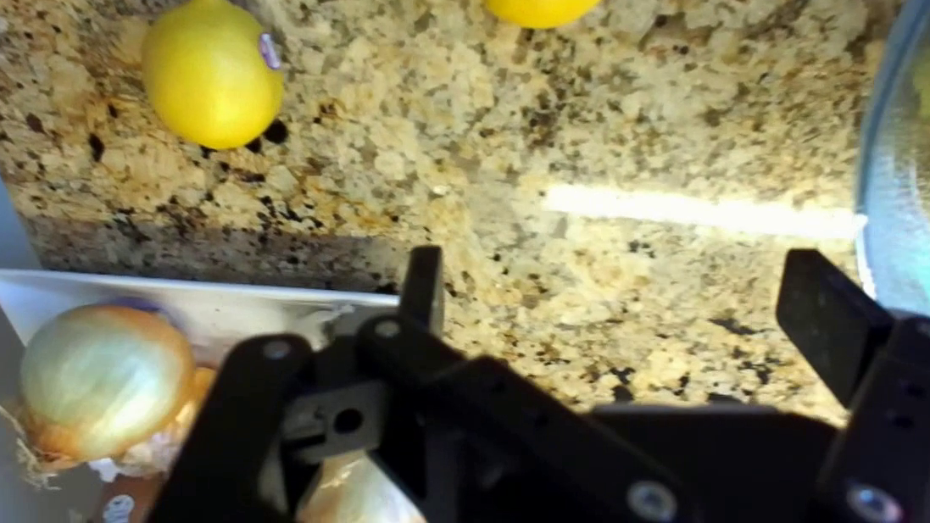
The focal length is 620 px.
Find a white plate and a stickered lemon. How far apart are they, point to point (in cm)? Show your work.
White plate: at (231, 298), depth ≈ 37.4 cm
Stickered lemon: at (213, 74), depth ≈ 25.8 cm
Offset across the image ≈ 11.6 cm
Depth offset = 37.4 - 25.8 = 11.6 cm
Total distance = √(offset across the image² + depth offset²) = √(11.6² + 11.6²) = 16.4 cm
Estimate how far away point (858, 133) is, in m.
0.282
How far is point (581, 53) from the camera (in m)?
0.282
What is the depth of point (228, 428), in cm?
8.8
